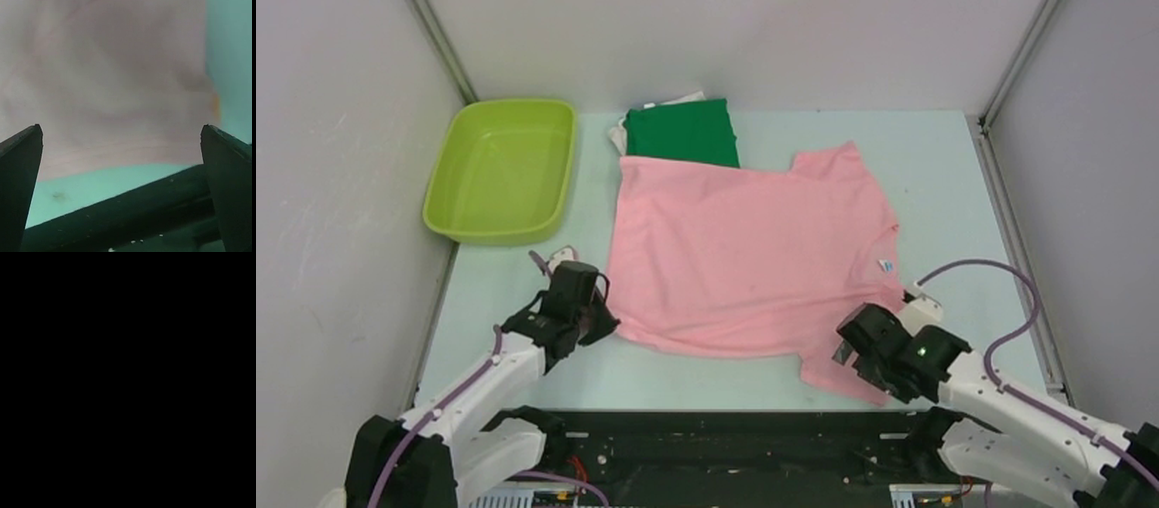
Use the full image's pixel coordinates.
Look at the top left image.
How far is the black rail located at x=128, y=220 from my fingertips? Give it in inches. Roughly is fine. Around 5 in.
